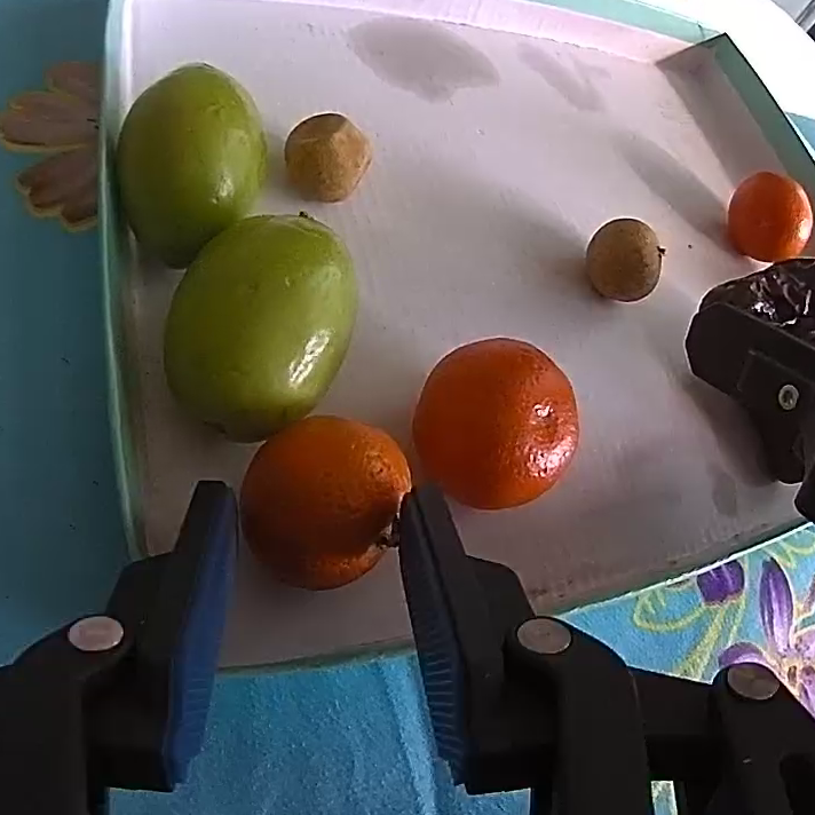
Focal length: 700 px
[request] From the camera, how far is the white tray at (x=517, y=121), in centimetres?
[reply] about 24.4 cm
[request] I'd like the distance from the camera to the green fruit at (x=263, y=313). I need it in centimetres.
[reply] about 13.4 cm
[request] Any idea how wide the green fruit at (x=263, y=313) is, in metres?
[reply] about 0.036 m
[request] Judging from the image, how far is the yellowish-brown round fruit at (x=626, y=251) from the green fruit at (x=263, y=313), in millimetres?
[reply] about 120 mm
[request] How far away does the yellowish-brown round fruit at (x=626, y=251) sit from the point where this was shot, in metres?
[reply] about 0.193 m
